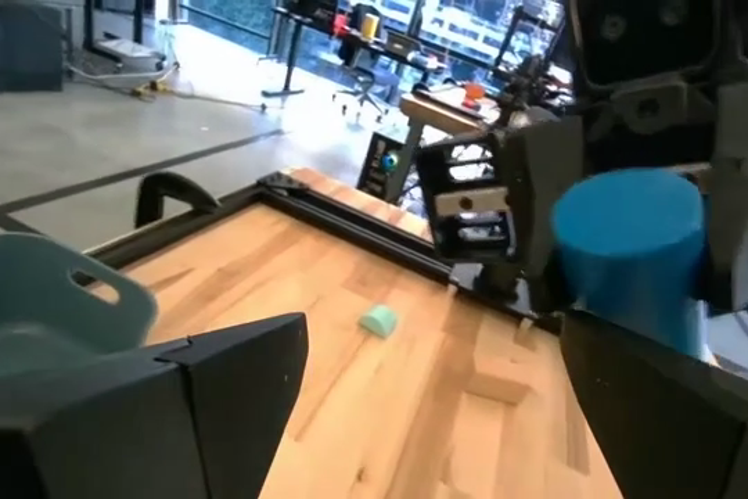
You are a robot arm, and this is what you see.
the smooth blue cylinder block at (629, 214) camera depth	9.6 cm
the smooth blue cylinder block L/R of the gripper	right
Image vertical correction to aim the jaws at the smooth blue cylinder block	up
